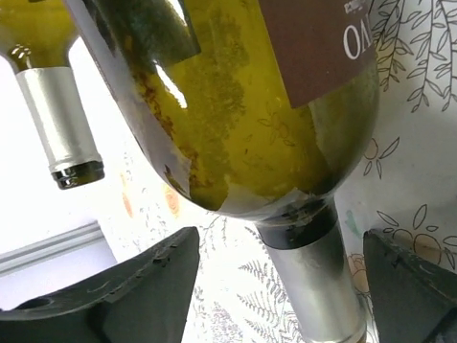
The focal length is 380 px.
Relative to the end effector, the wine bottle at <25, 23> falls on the left.
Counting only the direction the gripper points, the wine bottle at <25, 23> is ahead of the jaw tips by 11.1cm.
